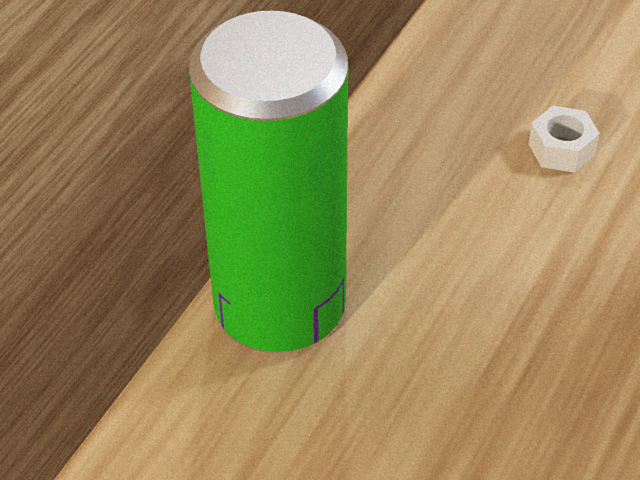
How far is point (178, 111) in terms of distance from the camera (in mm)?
1005

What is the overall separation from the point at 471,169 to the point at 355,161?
51 millimetres

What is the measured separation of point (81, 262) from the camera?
3.139 ft

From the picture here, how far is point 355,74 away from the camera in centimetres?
130.2

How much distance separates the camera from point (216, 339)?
55.9 cm

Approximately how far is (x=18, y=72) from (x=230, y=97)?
381mm

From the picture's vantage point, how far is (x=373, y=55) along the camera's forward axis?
1327 millimetres

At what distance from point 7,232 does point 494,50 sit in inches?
13.44

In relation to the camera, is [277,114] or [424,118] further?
[424,118]

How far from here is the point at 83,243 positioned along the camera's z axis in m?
0.95

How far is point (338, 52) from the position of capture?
0.47 m

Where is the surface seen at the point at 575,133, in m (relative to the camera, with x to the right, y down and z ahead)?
(0.113, -0.047, 0.627)

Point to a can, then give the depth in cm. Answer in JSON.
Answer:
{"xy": [273, 176], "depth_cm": 47.5}

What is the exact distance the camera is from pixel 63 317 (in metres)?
0.96

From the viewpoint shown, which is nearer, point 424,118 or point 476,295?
point 476,295

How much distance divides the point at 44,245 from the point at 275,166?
46.3 cm

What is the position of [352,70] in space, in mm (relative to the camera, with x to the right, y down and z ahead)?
(30, -155, 1291)

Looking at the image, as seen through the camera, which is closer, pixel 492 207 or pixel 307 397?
pixel 307 397
